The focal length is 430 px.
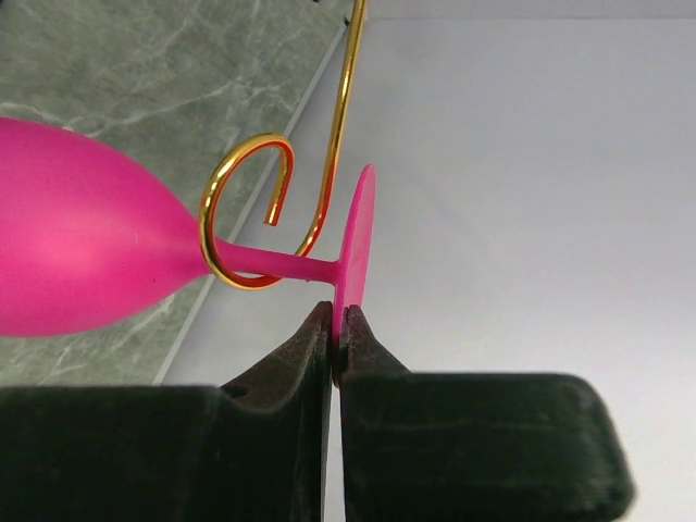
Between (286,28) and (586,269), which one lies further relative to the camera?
(286,28)

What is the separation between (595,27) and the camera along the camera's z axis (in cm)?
45.1

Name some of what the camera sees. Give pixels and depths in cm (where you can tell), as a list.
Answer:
- gold scroll curl (245, 218): 51.7 cm
- pink wine glass (88, 262)

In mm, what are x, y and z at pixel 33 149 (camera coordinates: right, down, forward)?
(-104, -35, 136)

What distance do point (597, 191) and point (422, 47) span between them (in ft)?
0.952

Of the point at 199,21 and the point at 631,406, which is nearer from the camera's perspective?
the point at 631,406

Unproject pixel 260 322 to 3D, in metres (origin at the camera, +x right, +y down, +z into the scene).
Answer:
(-0.109, 0.073, 0.487)

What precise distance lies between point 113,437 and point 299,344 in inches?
2.78

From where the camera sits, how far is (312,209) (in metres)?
0.514

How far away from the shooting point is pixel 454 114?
48.3cm

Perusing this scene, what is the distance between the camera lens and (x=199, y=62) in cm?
40.0

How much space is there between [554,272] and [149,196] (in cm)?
34.0

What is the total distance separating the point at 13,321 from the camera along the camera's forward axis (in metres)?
0.138

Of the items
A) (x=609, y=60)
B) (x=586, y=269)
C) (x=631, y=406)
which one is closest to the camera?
(x=631, y=406)

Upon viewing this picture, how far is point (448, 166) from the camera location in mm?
461

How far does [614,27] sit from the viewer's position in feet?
1.449

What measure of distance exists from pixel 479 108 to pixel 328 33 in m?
0.214

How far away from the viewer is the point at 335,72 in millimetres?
576
